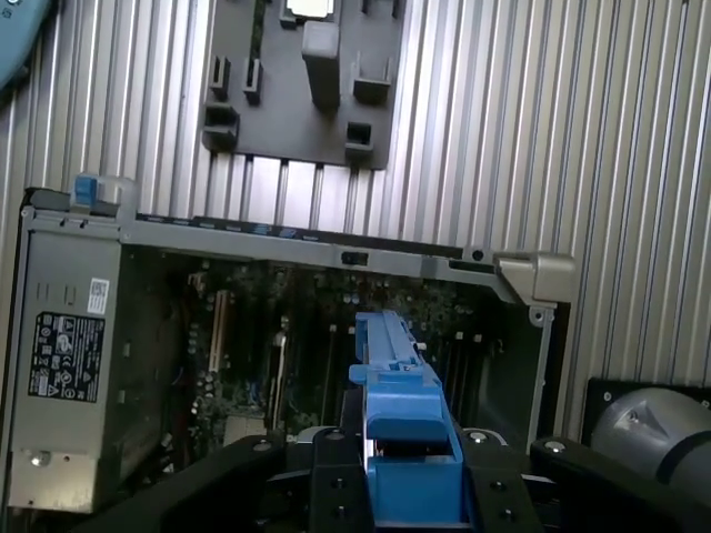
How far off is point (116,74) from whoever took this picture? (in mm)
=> 483 millimetres.
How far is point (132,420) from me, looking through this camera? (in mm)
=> 379 millimetres.
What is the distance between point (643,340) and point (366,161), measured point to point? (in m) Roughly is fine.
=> 0.39 metres.
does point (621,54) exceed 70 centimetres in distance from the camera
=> No.
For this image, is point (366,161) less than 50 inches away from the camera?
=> Yes.
